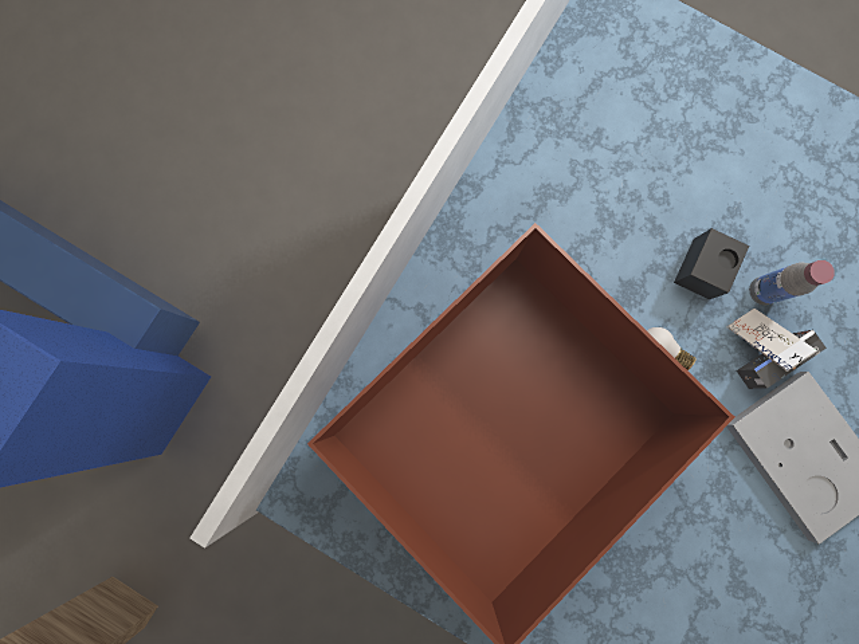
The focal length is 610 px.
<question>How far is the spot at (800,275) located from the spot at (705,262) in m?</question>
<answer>0.114 metres</answer>
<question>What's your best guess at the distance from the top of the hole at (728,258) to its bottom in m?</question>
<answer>0.010 metres</answer>
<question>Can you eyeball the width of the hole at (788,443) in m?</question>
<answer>0.014 metres</answer>
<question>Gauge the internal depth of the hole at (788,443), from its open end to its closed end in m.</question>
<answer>0.008 metres</answer>
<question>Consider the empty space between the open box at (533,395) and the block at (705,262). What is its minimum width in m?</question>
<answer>0.136 metres</answer>
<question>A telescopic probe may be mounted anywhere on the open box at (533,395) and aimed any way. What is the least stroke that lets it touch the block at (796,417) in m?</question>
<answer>0.069 metres</answer>
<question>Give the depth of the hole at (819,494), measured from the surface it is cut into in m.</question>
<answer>0.004 metres</answer>
